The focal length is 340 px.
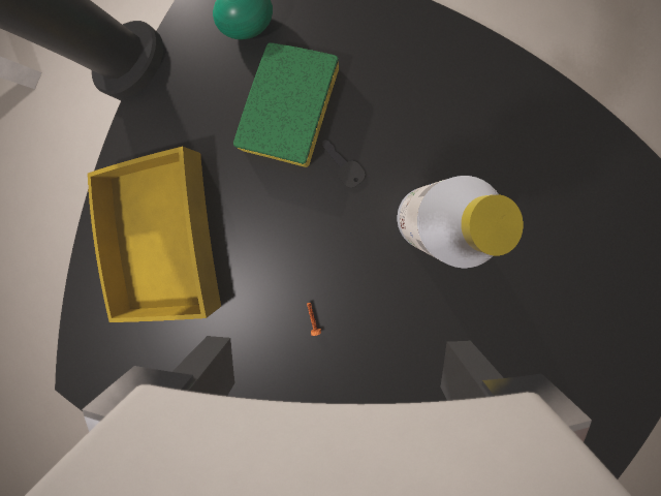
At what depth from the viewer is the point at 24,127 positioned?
3.105ft

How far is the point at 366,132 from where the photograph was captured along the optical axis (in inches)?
11.70

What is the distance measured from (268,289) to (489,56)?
12.59 inches

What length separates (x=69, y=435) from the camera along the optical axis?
3.575ft

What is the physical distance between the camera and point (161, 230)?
31.3cm

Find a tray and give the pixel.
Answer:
[153,238]

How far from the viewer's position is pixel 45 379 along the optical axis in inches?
41.78

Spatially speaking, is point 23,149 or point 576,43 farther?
point 23,149

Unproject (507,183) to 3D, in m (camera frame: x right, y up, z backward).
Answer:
(0.170, 0.062, -0.295)

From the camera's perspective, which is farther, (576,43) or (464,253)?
(576,43)

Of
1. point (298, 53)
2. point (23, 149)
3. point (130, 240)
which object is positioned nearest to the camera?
point (298, 53)

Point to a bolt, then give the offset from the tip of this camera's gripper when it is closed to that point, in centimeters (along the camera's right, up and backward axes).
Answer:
[314, 326], offset (-1.7, -3.3, -20.1)

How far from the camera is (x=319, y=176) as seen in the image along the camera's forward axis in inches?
11.95

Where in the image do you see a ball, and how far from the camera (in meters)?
[242, 17], 0.244 meters

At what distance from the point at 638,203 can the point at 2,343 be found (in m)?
2.15

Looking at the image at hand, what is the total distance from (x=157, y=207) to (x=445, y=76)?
30.9 centimetres

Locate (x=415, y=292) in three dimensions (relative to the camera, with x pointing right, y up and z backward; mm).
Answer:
(79, -42, -311)

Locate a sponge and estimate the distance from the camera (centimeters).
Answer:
(287,103), 27.1 centimeters

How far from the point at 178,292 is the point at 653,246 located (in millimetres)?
554

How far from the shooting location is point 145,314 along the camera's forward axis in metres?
0.30

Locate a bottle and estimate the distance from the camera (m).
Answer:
[451,221], 0.177 m

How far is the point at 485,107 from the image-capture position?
28.8cm
